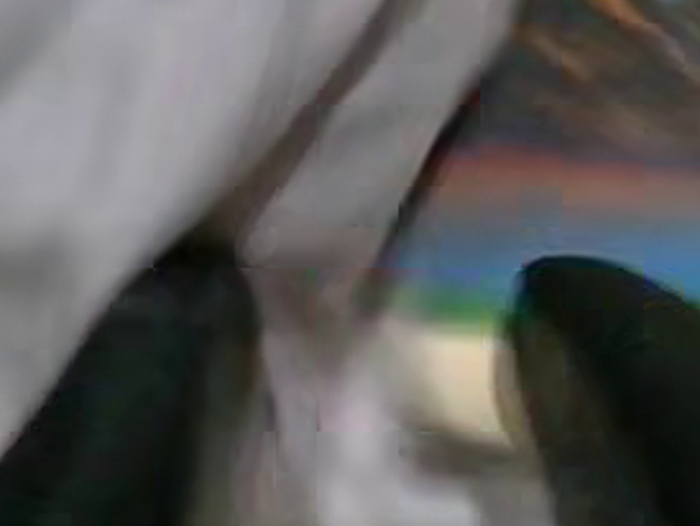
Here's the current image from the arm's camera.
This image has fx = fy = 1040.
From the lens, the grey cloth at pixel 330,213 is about 120 millimetres away.
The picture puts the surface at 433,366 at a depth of 126 millimetres.
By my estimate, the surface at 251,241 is 114 millimetres from the camera.
